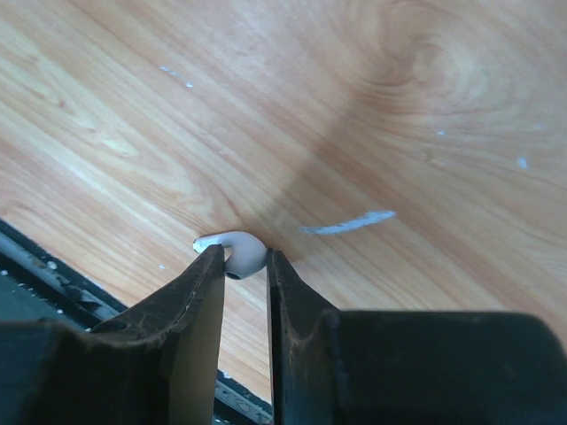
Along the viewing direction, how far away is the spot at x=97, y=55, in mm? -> 129 millimeters
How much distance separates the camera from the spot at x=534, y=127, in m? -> 0.110 meters
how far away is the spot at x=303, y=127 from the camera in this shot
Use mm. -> 125 millimeters
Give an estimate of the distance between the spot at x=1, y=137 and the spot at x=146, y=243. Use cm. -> 7.8 centimeters
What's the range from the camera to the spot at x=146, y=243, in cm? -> 16.5 centimeters
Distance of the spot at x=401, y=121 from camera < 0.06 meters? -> No
